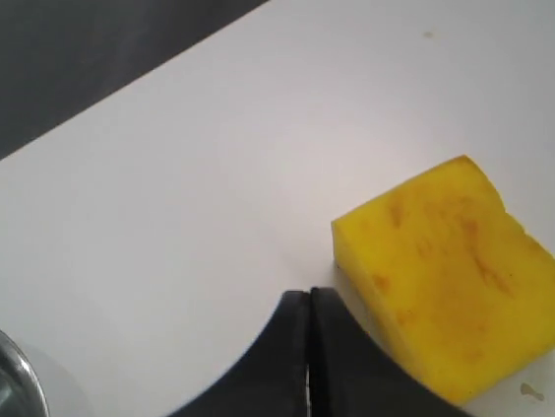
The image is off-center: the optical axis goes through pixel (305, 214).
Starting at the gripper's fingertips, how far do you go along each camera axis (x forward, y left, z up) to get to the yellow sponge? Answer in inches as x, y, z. [5.9, -3.5, -0.6]
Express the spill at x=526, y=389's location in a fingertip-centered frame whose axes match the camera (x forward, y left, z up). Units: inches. [7.1, -5.3, -3.0]
